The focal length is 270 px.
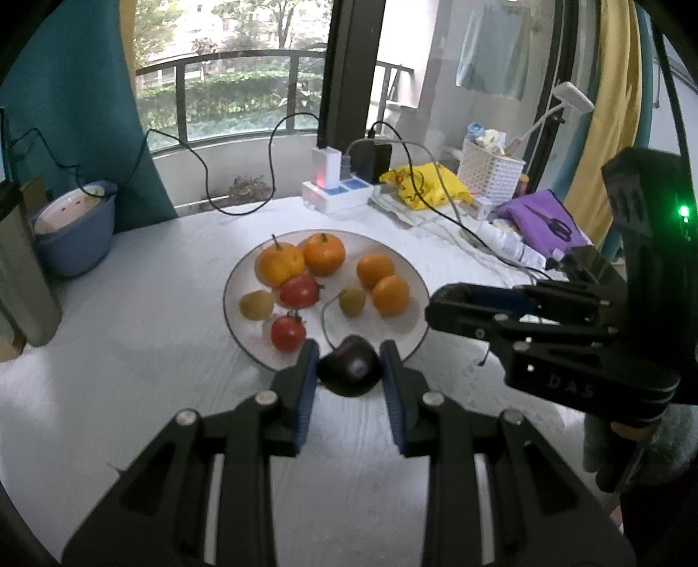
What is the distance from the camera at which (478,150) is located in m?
0.396

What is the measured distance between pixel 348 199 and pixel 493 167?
0.857 ft

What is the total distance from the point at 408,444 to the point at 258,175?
1695mm

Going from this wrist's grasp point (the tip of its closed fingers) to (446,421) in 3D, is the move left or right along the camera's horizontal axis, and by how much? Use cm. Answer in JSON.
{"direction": "right", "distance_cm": 2.9}

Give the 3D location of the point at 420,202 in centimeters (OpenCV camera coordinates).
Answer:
(10.5, -11.1, 35.5)

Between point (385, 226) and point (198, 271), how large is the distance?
24.7 cm

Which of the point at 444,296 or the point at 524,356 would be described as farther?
the point at 444,296

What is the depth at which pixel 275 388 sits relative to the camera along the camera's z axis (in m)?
0.085

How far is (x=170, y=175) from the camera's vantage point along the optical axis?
50.39 inches

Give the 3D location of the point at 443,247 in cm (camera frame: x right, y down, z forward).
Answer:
(13.0, -4.6, 34.2)

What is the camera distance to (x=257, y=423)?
0.211ft

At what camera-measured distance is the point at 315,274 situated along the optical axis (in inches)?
10.36

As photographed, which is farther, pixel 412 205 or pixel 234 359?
pixel 412 205

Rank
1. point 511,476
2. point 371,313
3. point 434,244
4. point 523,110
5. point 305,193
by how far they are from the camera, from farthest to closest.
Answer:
point 523,110 > point 305,193 > point 434,244 > point 371,313 > point 511,476

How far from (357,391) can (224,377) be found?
0.126 m

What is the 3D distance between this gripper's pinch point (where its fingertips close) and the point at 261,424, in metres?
0.069

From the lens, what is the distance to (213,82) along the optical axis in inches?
39.53

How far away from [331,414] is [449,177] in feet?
1.259

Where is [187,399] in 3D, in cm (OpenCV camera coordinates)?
(-11.7, 8.8, 15.8)

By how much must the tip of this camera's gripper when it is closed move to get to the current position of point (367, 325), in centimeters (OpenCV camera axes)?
(1.9, 0.4, 9.8)

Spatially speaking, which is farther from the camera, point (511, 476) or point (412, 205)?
point (412, 205)

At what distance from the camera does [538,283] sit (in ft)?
0.488

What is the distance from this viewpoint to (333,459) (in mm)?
146

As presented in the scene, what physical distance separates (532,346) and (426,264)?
0.226 m

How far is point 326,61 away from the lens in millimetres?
366

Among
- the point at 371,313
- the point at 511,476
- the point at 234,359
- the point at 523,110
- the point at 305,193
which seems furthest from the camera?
the point at 523,110

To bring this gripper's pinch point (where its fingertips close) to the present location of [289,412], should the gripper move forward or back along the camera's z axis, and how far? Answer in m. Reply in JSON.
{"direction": "back", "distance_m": 0.057}
